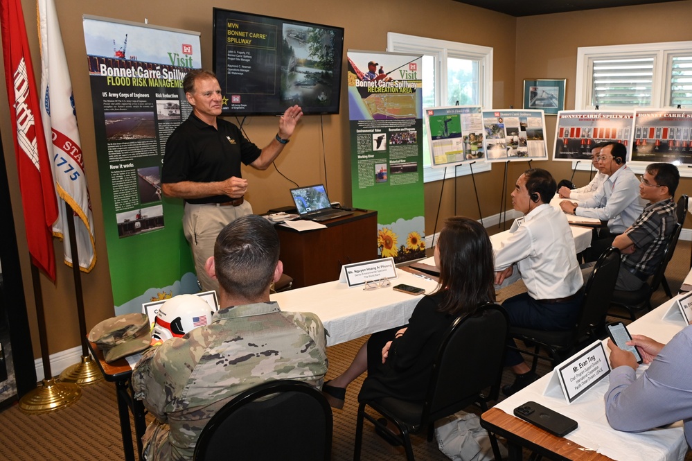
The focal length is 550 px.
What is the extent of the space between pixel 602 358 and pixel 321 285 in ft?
4.38

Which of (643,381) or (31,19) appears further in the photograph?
(31,19)

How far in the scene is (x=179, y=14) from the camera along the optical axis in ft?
12.4

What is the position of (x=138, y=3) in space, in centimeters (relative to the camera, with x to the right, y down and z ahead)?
(-135, -147, 355)

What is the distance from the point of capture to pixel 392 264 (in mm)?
2773

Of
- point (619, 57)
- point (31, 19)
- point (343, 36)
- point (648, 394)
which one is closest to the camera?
point (648, 394)

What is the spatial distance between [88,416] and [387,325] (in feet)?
5.67

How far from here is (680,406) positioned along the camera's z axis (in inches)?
50.0

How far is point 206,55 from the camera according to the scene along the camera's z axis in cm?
399

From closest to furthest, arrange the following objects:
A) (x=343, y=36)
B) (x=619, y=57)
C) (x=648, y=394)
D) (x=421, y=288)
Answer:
(x=648, y=394) < (x=421, y=288) < (x=343, y=36) < (x=619, y=57)

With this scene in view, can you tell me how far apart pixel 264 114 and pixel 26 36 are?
170 cm

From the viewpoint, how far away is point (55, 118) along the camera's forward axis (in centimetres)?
298

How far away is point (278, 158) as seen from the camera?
4.61 metres

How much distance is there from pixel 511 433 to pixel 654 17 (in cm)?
684

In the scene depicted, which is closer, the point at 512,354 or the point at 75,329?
the point at 512,354

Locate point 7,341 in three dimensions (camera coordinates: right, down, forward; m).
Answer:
(-1.82, 0.60, 2.95)

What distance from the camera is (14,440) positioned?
2701 mm

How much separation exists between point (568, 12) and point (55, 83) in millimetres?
6406

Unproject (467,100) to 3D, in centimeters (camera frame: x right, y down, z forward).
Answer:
(155, -166, 702)

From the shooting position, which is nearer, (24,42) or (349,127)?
(24,42)

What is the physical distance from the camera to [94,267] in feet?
11.5

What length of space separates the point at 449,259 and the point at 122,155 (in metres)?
2.19

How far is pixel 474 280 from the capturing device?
1.99m
